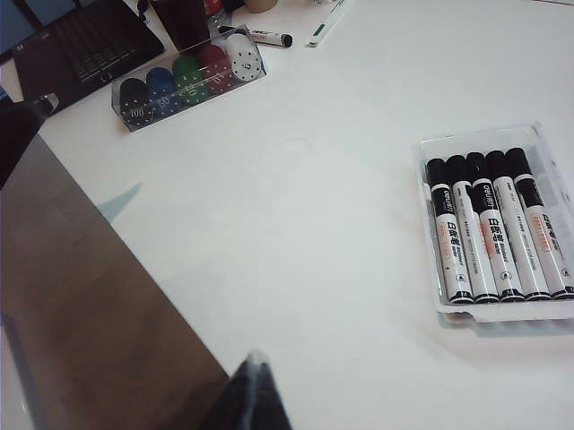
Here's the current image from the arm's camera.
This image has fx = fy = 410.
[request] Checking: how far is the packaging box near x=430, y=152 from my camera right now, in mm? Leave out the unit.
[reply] 367
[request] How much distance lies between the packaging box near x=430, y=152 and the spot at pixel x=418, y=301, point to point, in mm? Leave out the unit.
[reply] 140
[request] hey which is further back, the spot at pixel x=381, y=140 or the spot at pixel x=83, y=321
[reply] spot at pixel x=83, y=321
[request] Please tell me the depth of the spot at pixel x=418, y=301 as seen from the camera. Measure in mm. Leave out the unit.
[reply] 300
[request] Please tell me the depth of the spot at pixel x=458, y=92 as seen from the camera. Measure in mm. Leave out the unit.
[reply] 431
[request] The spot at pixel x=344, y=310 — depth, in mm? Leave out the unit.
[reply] 311
